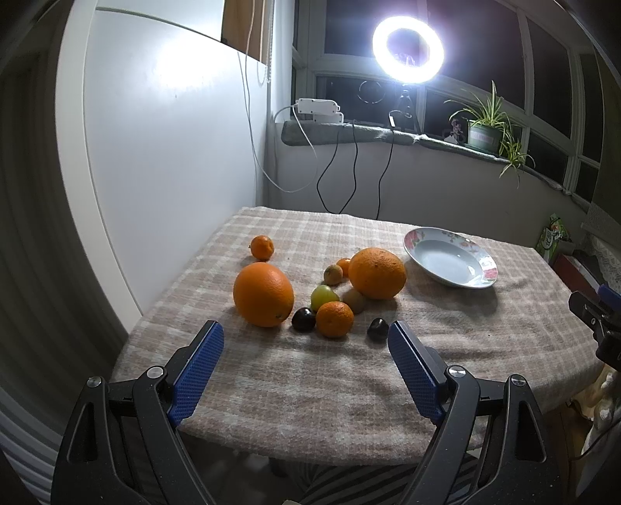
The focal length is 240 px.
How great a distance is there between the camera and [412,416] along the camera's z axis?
0.536ft

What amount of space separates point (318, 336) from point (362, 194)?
1.966ft

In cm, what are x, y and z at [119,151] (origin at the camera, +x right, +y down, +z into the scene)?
(-21.6, -12.3, 19.3)

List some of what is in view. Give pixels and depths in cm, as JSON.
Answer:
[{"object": "white panel", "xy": [163, 136], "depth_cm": 26.3}, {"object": "mandarin", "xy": [335, 319], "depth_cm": 23.5}, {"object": "green fruit", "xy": [323, 296], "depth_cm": 26.8}, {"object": "checked tablecloth", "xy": [311, 389], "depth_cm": 19.4}, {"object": "empty flowered plate", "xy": [450, 257], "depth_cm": 37.7}]

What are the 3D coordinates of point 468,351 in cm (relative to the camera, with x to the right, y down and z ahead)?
(18.6, 10.7, 21.3)

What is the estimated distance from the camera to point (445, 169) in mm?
650

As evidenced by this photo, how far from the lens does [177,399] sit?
6.1 cm

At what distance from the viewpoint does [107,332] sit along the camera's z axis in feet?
0.68

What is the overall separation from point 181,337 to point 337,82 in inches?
61.42

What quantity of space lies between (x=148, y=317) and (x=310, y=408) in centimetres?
22.6

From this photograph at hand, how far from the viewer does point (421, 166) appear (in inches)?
26.10

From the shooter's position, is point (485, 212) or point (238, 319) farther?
point (485, 212)

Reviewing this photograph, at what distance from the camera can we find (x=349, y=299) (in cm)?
27.8

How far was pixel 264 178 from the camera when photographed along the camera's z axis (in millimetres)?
746

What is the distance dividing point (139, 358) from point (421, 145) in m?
0.84

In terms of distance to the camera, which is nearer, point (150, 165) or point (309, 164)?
point (150, 165)

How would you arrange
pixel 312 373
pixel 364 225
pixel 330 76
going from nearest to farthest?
pixel 312 373 → pixel 364 225 → pixel 330 76

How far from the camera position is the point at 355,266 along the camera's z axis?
0.29 m
